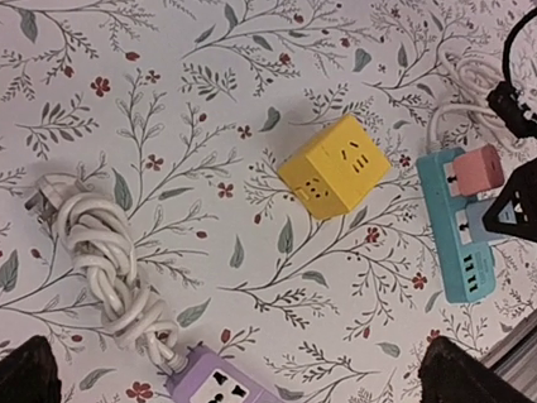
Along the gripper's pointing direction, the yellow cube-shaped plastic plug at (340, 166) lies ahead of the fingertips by twenty-three centimetres.
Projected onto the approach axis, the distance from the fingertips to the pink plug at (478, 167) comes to twenty-six centimetres.
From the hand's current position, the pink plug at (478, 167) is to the right.
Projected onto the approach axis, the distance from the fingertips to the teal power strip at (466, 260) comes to twenty-four centimetres.
